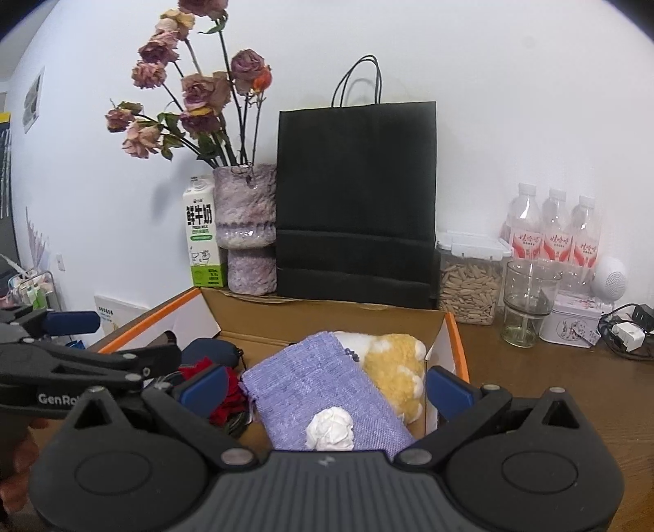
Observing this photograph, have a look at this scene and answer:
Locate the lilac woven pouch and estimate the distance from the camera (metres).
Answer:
[319, 393], 0.233 metres

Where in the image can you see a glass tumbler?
[527, 303]

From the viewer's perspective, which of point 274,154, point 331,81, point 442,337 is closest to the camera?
point 442,337

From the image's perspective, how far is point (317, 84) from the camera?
18.62 inches

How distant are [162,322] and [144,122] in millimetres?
358

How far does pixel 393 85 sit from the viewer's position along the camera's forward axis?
17.07 inches

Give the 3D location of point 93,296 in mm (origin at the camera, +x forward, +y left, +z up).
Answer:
(1025, 1009, -3)

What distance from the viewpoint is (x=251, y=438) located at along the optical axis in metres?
0.243

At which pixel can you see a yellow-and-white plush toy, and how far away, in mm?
(396, 366), 260 mm

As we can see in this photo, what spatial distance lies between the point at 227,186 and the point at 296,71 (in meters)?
0.274

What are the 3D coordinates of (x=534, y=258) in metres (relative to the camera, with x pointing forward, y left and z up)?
(0.400, -0.327, 0.059)

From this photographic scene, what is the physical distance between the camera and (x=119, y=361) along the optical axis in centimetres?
11.9

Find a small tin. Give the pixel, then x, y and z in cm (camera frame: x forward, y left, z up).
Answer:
(572,325), at (34.7, -36.9, -4.5)

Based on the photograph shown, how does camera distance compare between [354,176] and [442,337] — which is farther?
[354,176]

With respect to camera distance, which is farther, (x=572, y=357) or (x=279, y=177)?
(x=279, y=177)

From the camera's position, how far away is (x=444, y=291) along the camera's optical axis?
1.428 ft

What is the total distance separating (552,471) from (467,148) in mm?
523

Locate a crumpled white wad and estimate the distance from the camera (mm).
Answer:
(330, 430), 203 mm

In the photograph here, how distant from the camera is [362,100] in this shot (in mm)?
464

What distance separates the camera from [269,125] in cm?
53.2

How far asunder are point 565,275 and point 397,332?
1.074 feet

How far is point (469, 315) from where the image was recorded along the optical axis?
0.434 metres
